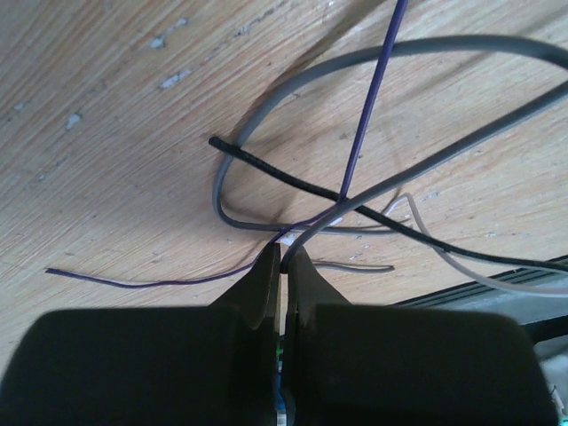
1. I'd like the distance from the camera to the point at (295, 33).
7cm
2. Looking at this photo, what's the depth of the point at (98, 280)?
17cm
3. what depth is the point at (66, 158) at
9cm
